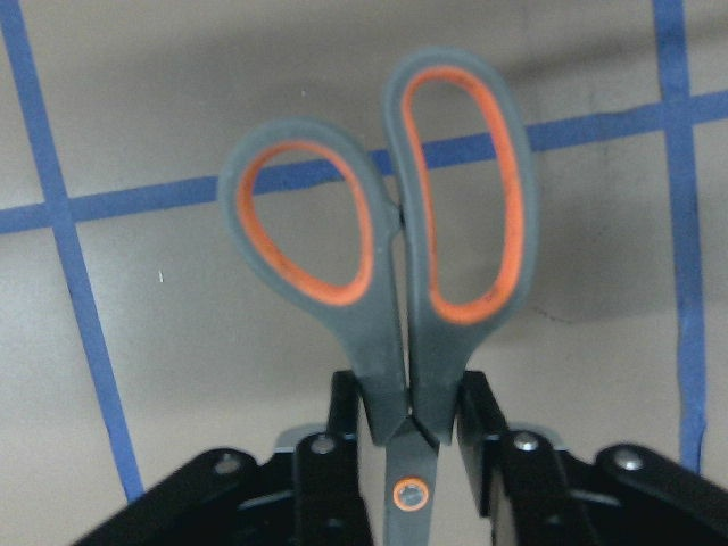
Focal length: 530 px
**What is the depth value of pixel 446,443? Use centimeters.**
Roughly 14.9 centimeters from the viewpoint.

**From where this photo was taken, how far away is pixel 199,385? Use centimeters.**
I'd estimate 22.7 centimeters.

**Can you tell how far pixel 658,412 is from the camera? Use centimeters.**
Somewhere near 21.7 centimeters.

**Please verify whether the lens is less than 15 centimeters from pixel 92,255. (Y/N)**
N

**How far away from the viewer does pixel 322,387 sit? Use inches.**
About 8.8 inches.

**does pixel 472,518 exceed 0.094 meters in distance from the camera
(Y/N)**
Y

